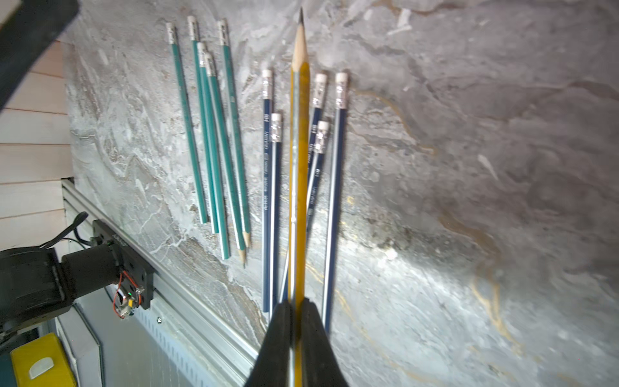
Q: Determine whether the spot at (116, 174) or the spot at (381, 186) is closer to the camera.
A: That would be the spot at (381, 186).
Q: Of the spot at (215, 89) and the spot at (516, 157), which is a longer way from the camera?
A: It's the spot at (215, 89).
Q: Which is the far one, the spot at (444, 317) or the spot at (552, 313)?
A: The spot at (444, 317) is further away.
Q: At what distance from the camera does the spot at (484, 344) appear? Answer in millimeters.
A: Around 118 mm.
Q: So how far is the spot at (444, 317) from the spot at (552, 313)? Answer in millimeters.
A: Estimated: 45 mm.
